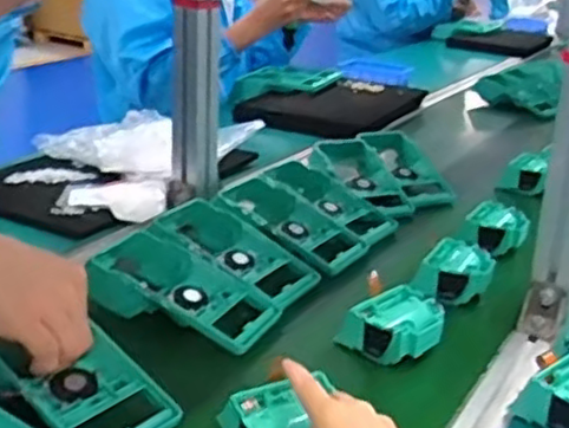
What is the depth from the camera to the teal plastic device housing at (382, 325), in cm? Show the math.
Edges: (354, 306), (435, 346)
True span across the line of sight: about 8.1 cm
Span in the image = sqrt((435 - 354)^2 + (346 - 306)^2) = 90 px
Focal length: about 780 px
Distance from the camera = focal length * true span / span in the image = 780 * 8.1 / 90 = 70.2 cm
